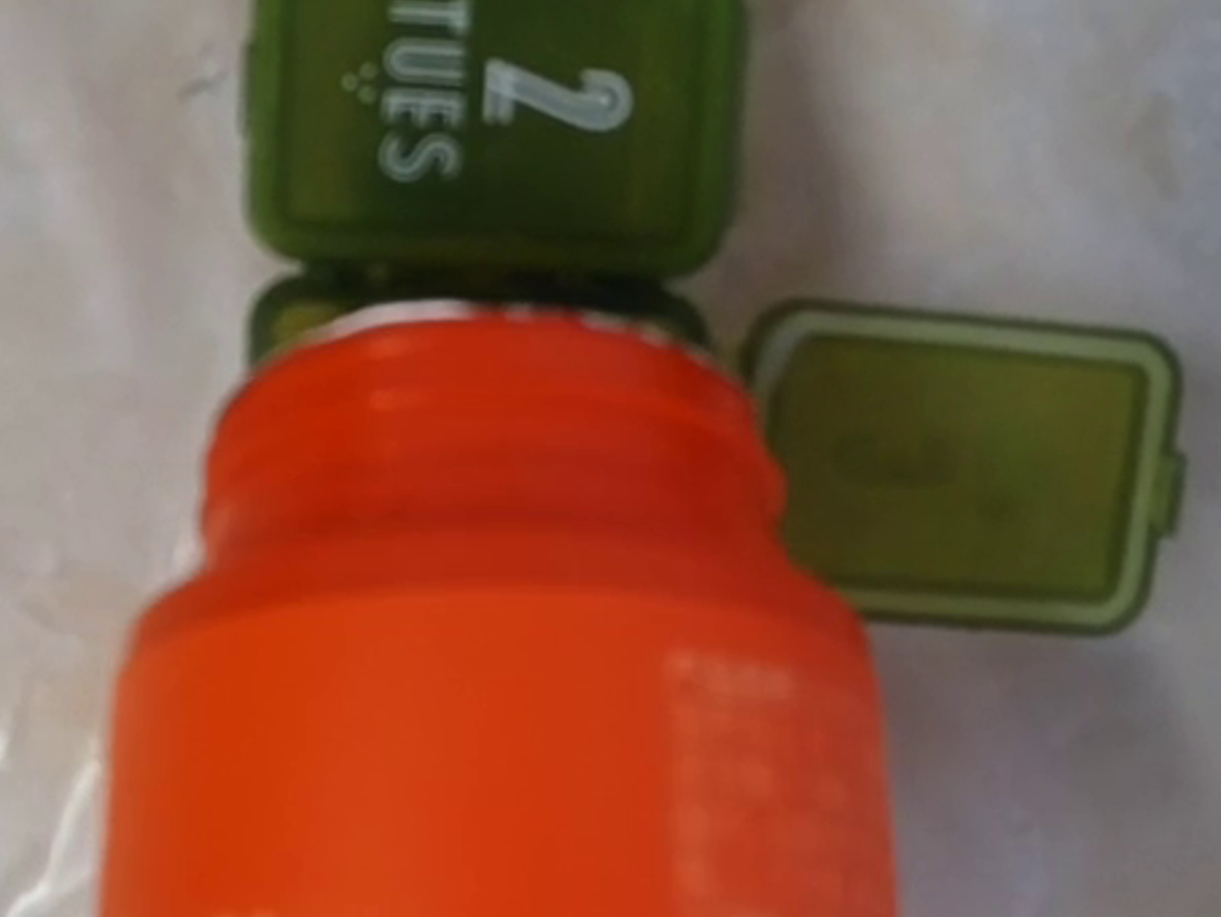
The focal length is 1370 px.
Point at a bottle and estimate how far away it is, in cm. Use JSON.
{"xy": [501, 770], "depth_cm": 6.6}
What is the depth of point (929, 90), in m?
0.14
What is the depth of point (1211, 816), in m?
0.15
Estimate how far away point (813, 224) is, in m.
0.14
